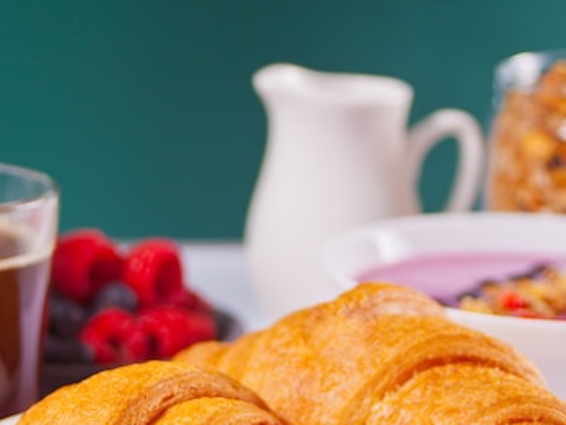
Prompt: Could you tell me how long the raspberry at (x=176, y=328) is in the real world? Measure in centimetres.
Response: 2.6 cm.

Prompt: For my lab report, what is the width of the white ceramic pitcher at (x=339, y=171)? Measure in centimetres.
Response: 9.6 cm.

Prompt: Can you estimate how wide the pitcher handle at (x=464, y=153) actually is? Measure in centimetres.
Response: 3.3 cm.

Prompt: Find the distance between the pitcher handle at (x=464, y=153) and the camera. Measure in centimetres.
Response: 89.5 cm.

